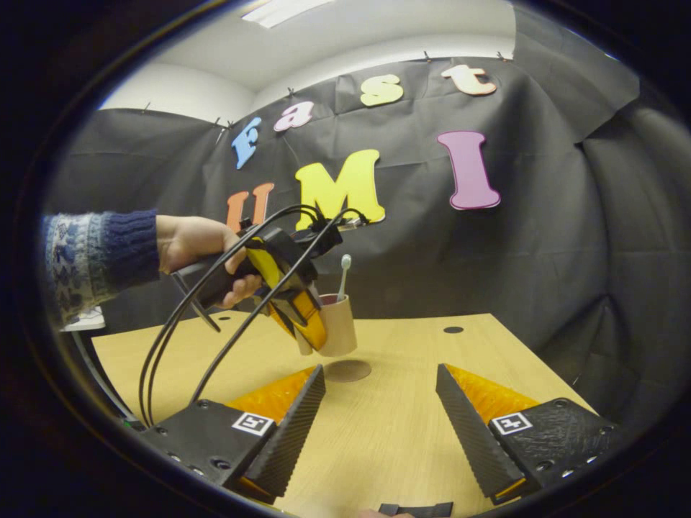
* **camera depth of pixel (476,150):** 54.7 cm.
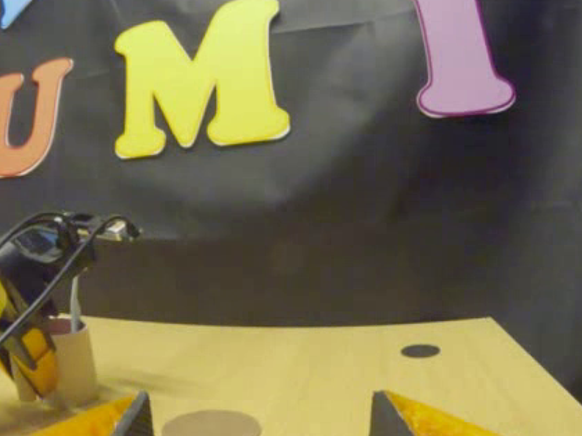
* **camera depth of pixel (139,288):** 79.5 cm.
